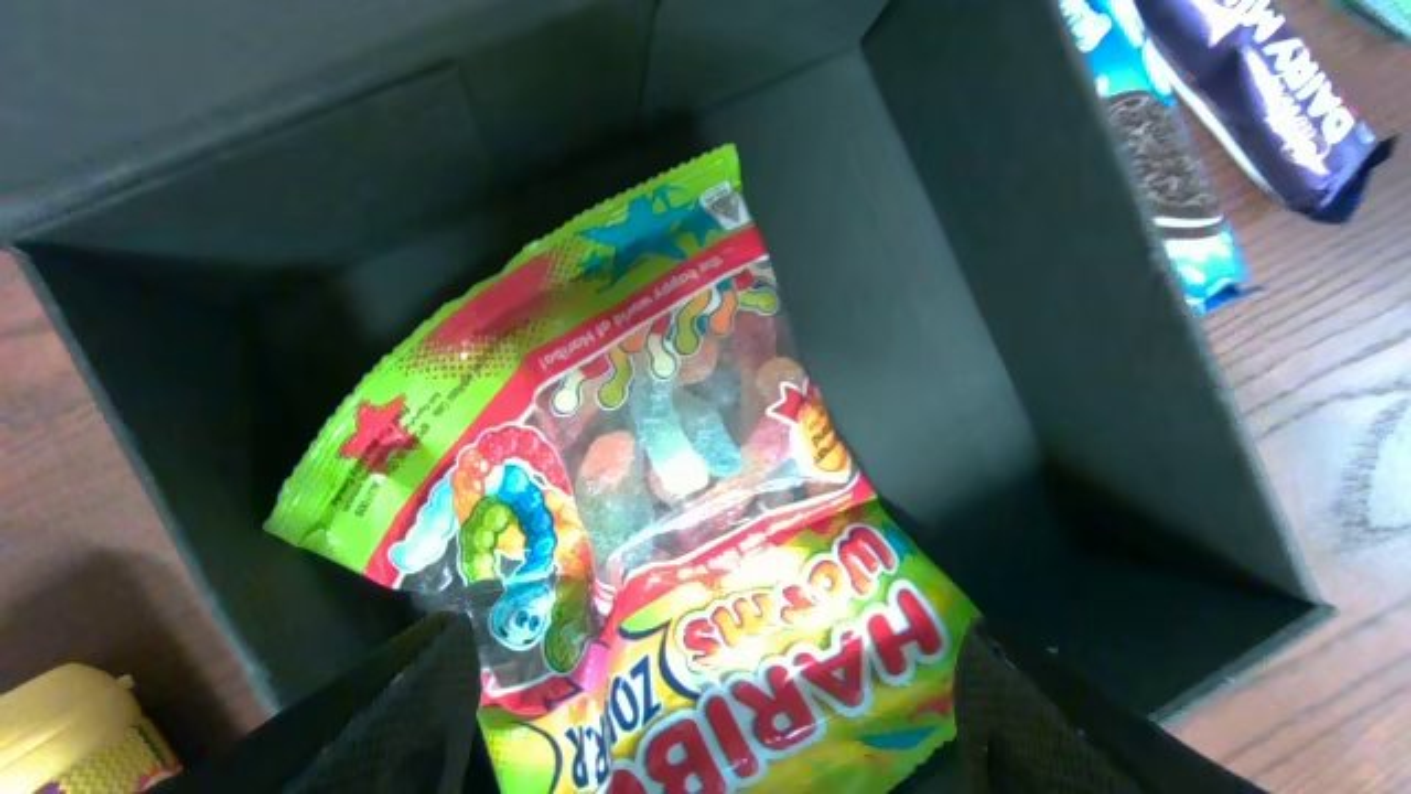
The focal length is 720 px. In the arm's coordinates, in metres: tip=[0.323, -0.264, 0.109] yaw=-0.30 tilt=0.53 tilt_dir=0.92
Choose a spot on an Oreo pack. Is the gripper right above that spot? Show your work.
Oreo pack: at (1129, 69)
Where the gripper would land: (637, 544)
Error right in the picture ≈ 0.131 m
Error up in the picture ≈ 0.128 m
Picture right, in the arm's axes = (cos(yaw), sin(yaw)) = (cos(-0.30), sin(-0.30)) = (0.955, -0.296)
Picture up, in the arm's axes = (-sin(yaw), cos(yaw)) = (0.296, 0.955)
Move = error right * picture right + error up * picture up = 0.131 * (0.955, -0.296) + 0.128 * (0.296, 0.955) = (0.163, 0.083) m
Goal = tip + move = (0.323, -0.264) + (0.163, 0.083) = (0.486, -0.181) m
Length of the move = sqrt(0.163^2 + 0.083^2) = 0.183 m
Lined up (within 0.02 m)? 0.183 >= 0.02, so no
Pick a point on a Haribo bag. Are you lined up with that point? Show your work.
Haribo bag: at (580, 473)
Where the gripper would land: (637, 544)
Error right in the picture ≈ -0.014 m
Error up in the picture ≈ 0.019 m
Picture right, in the arm's axes = (cos(yaw), sin(yaw)) = (cos(-0.30), sin(-0.30)) = (0.955, -0.296)
Picture up, in the arm's axes = (-sin(yaw), cos(yaw)) = (0.296, 0.955)
Move = error right * picture right + error up * picture up = -0.014 * (0.955, -0.296) + 0.019 * (0.296, 0.955) = (-0.008, 0.022) m
Goal = tip + move = (0.323, -0.264) + (-0.008, 0.022) = (0.315, -0.242) m
Length of the move = sqrt((-0.008)^2 + 0.022^2) = 0.023 m
Lined up (within 0.02 m)? 0.023 >= 0.02, so no
